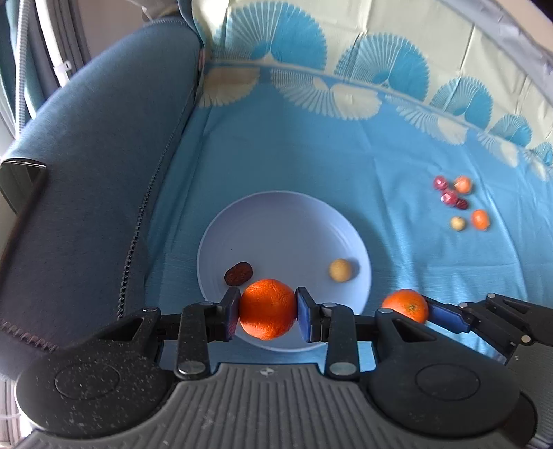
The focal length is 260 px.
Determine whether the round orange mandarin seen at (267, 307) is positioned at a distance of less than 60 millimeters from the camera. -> no
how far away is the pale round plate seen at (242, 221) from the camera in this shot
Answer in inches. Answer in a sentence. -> The pale round plate seen at (242, 221) appears at a camera distance of 12.5 inches.
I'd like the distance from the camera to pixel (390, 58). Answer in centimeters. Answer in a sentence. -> Seen from the camera, pixel (390, 58) lies at a depth of 48.3 centimeters.
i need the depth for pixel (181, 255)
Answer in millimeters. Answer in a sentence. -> The depth of pixel (181, 255) is 290 millimeters.
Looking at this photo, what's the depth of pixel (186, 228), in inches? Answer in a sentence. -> The depth of pixel (186, 228) is 12.3 inches.
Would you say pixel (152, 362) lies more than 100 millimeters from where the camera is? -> no
